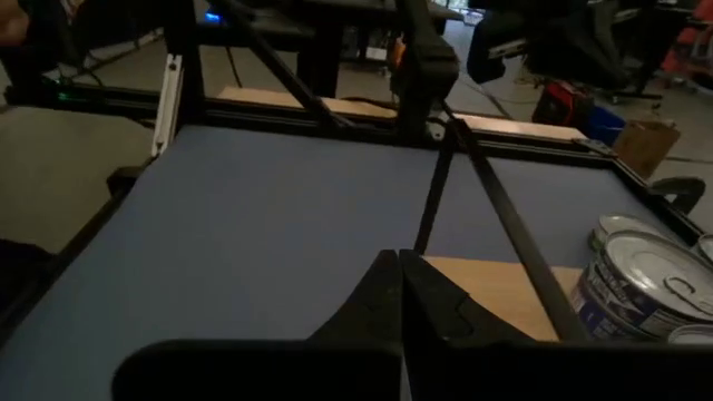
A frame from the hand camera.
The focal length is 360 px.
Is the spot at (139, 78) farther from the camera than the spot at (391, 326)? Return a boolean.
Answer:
true
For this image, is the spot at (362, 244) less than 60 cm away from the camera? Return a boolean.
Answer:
true
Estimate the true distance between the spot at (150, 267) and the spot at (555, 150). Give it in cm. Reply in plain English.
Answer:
They're about 63.3 cm apart.
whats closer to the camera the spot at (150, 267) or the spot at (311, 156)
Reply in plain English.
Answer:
The spot at (150, 267) sits closer.
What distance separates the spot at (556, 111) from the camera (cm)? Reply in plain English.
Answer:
278.6 cm.
